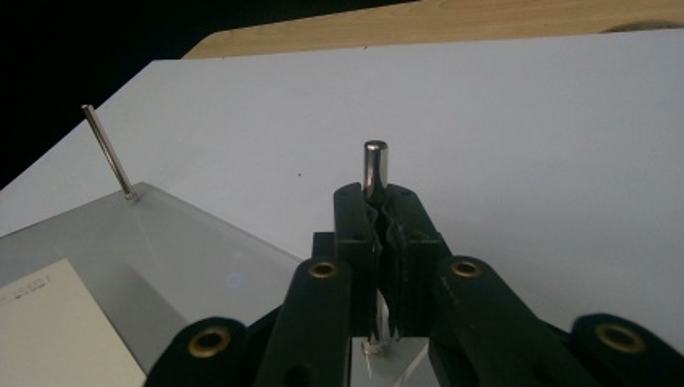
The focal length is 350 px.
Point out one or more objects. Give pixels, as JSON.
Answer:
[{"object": "metal pin", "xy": [375, 165]}]

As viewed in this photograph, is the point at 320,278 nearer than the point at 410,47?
Yes

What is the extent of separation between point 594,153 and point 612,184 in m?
0.015

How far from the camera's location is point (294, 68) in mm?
289

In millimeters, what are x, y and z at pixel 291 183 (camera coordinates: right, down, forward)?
(-28, -6, 195)

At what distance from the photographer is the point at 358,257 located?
0.075 metres

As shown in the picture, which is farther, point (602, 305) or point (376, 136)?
point (376, 136)

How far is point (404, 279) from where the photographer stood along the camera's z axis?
0.076 meters

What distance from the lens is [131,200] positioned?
0.260 m

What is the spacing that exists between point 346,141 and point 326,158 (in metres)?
0.015

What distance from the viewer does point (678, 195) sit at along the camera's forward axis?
11.0 cm

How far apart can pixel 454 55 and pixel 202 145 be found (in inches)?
7.47

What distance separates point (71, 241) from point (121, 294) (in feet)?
0.348

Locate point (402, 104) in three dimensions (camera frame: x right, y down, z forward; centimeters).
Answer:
(3.5, -5.1, 19.9)

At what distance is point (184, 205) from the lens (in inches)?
8.83

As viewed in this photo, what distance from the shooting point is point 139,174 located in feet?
0.925

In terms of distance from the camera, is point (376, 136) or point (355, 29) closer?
point (376, 136)

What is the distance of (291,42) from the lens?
14.80 inches
